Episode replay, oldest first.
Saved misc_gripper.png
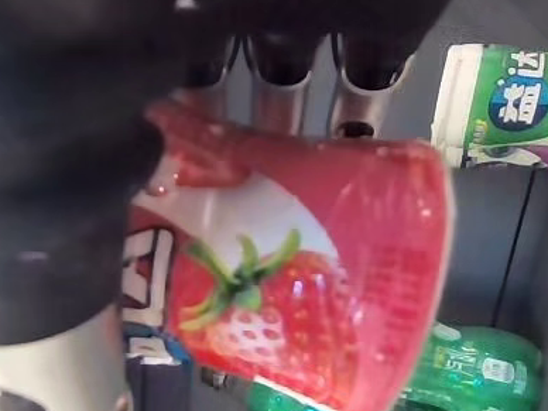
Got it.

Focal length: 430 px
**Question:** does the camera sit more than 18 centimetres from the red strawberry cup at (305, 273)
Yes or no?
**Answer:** no

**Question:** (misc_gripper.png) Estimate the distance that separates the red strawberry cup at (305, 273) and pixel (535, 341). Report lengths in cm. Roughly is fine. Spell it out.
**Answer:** thirty-five centimetres

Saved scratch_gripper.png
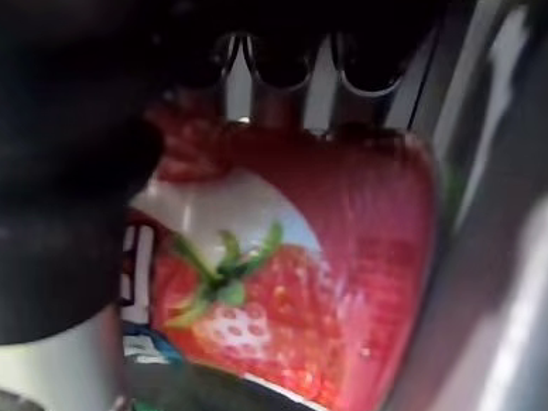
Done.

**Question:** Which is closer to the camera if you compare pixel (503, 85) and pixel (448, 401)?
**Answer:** pixel (448, 401)

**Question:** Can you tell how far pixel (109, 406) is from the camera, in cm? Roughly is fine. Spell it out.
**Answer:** seven centimetres

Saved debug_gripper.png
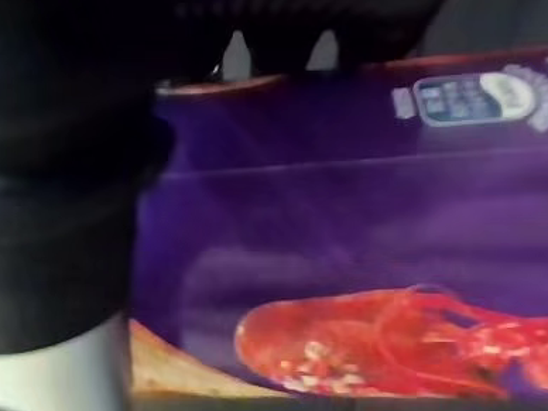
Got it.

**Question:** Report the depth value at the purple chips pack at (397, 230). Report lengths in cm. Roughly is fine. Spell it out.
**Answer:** eight centimetres

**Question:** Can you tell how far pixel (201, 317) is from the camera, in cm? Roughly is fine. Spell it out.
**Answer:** eight centimetres

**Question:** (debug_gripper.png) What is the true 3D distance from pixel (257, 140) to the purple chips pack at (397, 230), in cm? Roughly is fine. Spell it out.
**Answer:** three centimetres

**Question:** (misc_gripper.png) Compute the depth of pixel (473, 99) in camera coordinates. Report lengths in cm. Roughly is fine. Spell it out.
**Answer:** thirty centimetres

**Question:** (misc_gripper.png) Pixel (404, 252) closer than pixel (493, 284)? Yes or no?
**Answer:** yes

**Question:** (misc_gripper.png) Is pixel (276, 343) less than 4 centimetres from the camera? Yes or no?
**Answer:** no

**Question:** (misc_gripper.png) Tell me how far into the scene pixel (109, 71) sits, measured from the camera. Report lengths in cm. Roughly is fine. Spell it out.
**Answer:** five centimetres

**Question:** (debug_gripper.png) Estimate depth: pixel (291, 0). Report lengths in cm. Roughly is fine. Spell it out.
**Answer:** seven centimetres

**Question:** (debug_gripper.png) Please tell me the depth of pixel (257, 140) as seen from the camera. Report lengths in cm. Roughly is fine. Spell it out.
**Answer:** eight centimetres

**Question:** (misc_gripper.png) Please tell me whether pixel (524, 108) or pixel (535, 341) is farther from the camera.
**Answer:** pixel (535, 341)

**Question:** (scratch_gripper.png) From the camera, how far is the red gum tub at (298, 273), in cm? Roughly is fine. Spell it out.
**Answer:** eight centimetres

